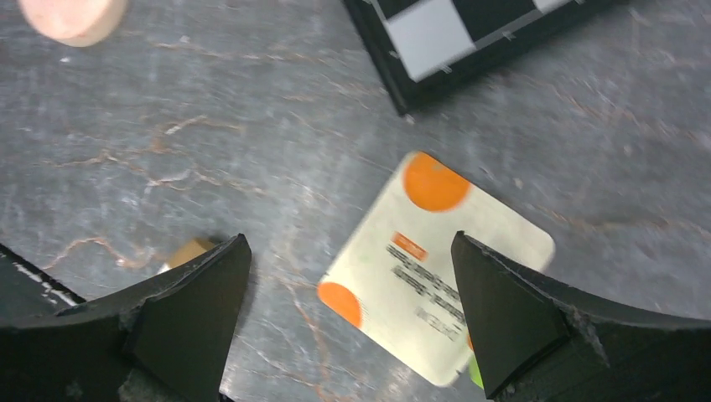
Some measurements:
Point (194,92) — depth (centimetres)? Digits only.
25.2
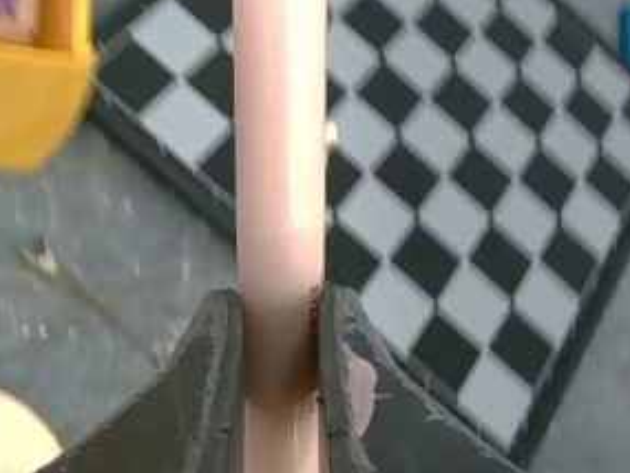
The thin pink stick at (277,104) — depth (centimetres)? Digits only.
13.3
